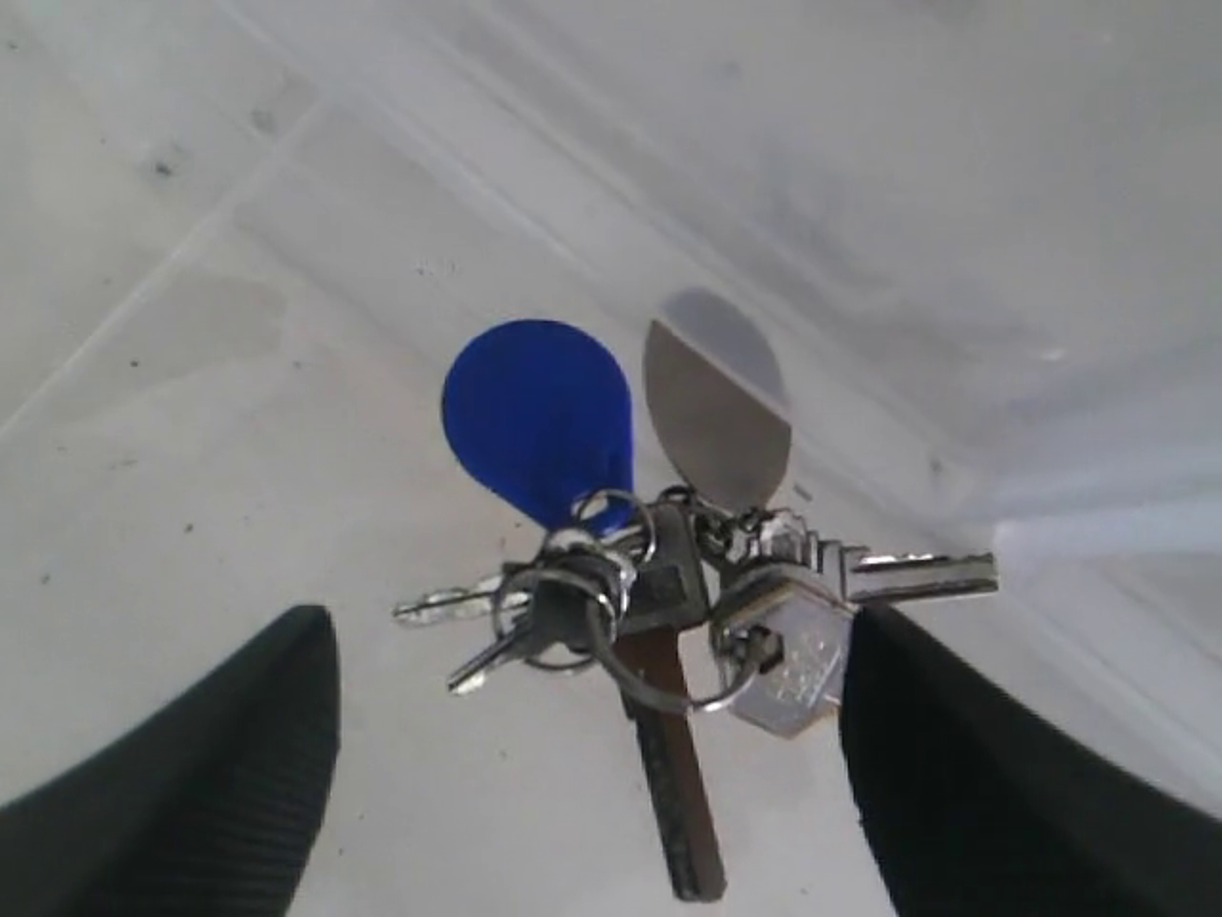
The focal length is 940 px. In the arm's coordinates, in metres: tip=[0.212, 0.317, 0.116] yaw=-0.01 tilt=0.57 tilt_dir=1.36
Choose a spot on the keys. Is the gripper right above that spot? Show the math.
Keys: at (650, 574)
Going straight down, the gripper lands at: (580, 655)
Offset right in the picture ≈ 0.012 m
Offset up in the picture ≈ 0.012 m
Picture right, in the arm's axes = (cos(yaw), sin(yaw)) = (cos(-0.01), sin(-0.01)) = (1.000, -0.010)
Picture up, in the arm's axes = (-sin(yaw), cos(yaw)) = (0.010, 1.000)
Move = offset right * picture right + offset up * picture up = 0.012 * (1.000, -0.010) + 0.012 * (0.010, 1.000) = (0.012, 0.012) m
Target = tip + move = (0.212, 0.317) + (0.012, 0.012) = (0.224, 0.329) m
Distance to move = sqrt(0.012^2 + 0.012^2) = 0.017 m
Lined up (within 0.02 m)? 0.017 < 0.02, so yes
